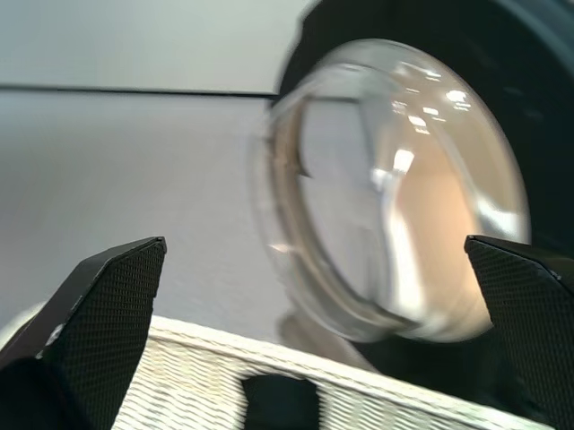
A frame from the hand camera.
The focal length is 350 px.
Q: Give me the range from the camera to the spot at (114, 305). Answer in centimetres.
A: approx. 7.7 centimetres
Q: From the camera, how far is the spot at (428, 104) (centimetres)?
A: approx. 25.2 centimetres
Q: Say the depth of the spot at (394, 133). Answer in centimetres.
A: approx. 26.6 centimetres
